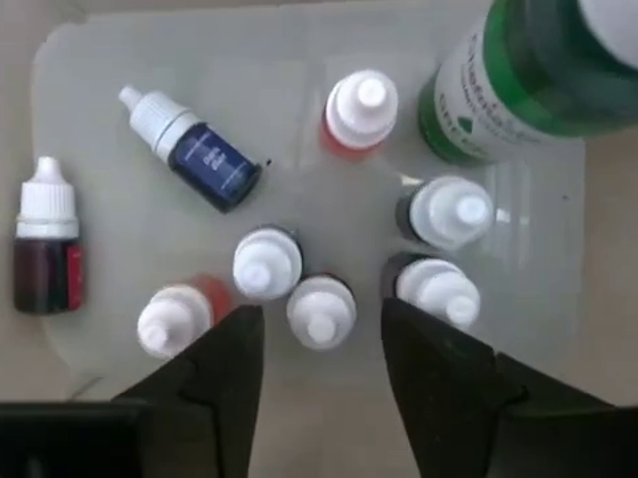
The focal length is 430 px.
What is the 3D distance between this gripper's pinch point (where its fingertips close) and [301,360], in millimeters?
39

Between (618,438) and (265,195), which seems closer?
(618,438)

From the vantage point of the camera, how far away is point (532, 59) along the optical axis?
0.071 m

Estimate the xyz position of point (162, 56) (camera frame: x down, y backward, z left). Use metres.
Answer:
(-0.060, -0.137, 0.052)

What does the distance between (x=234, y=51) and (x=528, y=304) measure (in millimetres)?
126

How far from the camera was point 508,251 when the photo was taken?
14.2 centimetres

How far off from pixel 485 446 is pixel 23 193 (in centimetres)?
13.8

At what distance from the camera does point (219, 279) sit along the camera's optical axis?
14.0 cm

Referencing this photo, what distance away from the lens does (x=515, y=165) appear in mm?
141

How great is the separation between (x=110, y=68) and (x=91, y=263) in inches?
2.59

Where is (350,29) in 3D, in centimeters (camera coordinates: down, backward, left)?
(-6.7, -13.8, -1.0)

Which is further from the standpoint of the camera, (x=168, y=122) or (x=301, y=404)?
(x=301, y=404)

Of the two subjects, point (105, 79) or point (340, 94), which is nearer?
point (340, 94)

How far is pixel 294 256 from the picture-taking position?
110mm

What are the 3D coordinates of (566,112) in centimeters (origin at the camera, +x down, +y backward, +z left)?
(-2.1, -7.4, -4.1)

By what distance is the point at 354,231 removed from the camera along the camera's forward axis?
0.140 m

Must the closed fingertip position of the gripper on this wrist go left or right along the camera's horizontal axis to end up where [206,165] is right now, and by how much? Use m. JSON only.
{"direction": "left", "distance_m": 0.034}

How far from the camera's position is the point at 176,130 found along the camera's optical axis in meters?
0.121

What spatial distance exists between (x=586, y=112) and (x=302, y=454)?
127mm

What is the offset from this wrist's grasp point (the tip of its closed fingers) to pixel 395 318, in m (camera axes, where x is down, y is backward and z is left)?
(-0.001, 0.013, -0.015)

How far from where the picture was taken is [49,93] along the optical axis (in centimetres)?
13.7

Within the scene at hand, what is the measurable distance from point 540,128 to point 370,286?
73mm

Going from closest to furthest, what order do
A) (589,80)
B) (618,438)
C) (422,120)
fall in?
1. (618,438)
2. (589,80)
3. (422,120)

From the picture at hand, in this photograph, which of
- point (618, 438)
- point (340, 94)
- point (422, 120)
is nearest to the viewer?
point (618, 438)

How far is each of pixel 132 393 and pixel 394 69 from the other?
12.1 centimetres

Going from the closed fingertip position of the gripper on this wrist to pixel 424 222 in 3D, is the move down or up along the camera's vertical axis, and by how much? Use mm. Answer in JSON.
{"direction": "up", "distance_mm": 23}

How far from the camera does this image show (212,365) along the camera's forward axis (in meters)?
0.067
